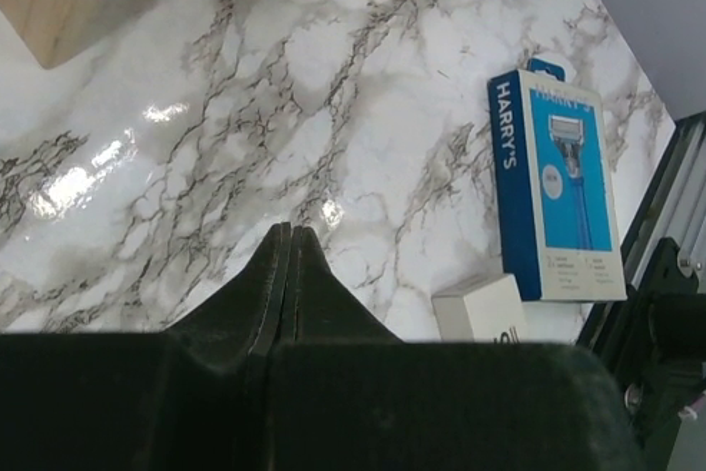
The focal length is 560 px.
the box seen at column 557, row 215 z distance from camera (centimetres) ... 45
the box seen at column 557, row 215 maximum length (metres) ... 0.21
